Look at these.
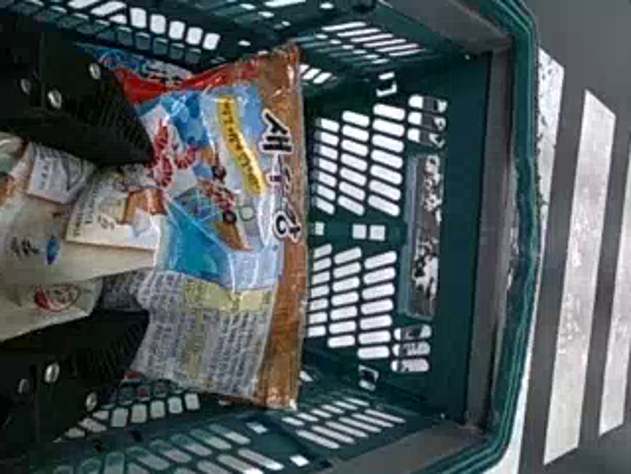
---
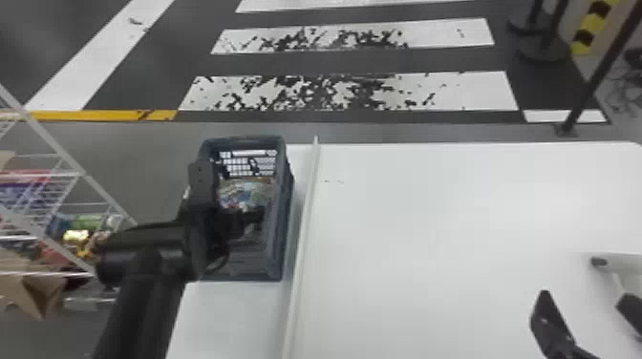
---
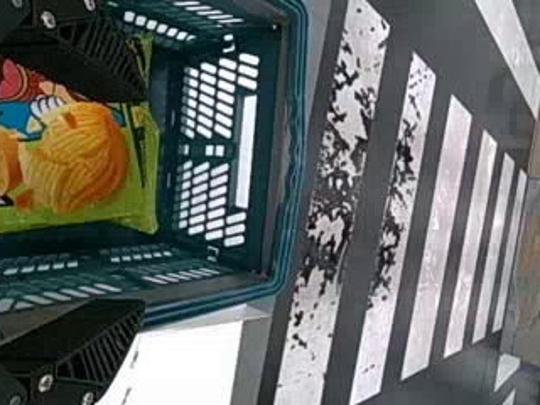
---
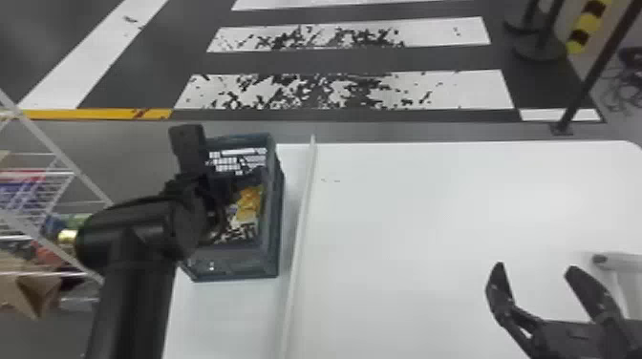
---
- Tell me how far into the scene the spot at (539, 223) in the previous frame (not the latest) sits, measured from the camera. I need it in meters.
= 5.62
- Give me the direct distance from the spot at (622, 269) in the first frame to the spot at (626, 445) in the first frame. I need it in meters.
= 1.40
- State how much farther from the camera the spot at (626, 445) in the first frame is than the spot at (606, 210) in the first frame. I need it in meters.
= 0.48
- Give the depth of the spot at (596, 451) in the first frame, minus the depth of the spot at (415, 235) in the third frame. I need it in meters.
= 0.42
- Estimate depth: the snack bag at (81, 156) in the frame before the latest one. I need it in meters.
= 0.26
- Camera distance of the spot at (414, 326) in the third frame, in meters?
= 2.80
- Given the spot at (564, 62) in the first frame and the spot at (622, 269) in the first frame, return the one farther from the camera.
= spot at (622, 269) in the first frame
